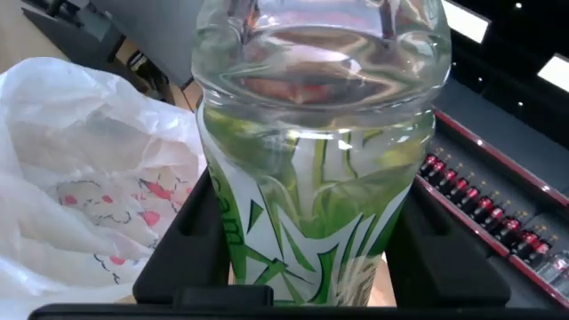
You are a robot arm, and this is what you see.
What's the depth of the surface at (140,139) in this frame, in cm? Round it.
40 centimetres.
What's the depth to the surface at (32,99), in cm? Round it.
26 centimetres.
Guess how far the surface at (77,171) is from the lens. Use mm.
359 millimetres.
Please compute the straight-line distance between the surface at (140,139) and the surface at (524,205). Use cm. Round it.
185 centimetres.
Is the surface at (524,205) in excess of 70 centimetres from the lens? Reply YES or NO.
YES.
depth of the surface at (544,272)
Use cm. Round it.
136 centimetres.
